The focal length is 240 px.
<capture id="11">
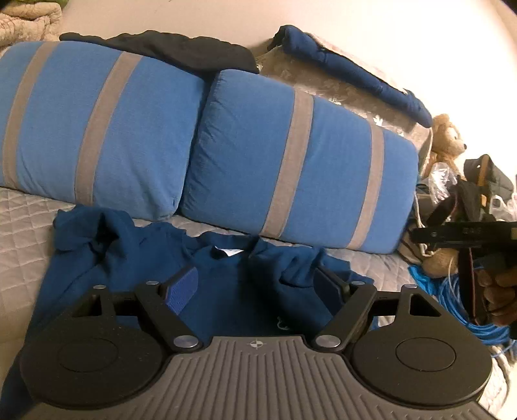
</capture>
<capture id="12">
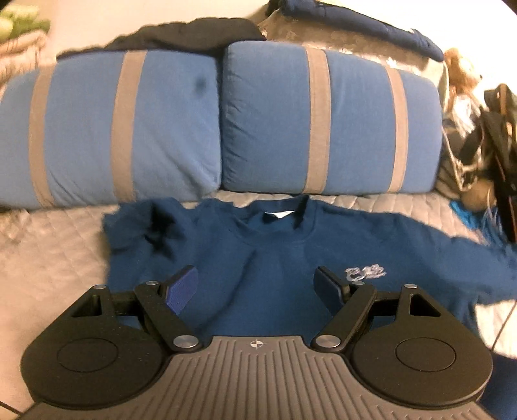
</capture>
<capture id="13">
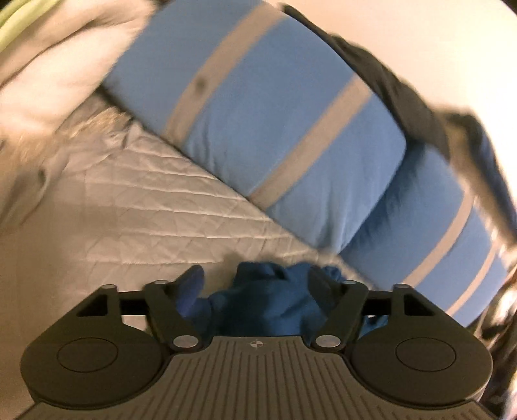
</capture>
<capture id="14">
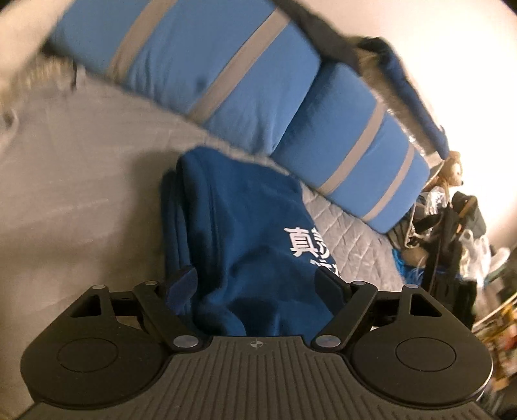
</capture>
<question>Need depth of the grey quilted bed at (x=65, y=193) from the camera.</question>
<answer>198 mm</answer>
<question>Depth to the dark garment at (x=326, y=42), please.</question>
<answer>454 mm</answer>
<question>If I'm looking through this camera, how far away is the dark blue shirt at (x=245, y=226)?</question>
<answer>293 mm</answer>
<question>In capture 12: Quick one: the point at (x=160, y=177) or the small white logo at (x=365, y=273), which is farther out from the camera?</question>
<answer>the point at (x=160, y=177)</answer>
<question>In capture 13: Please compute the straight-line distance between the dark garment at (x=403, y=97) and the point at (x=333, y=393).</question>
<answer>546 mm</answer>
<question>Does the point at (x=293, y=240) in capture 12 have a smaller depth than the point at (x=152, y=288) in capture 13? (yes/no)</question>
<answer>no</answer>
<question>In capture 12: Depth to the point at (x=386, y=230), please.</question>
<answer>380 mm</answer>
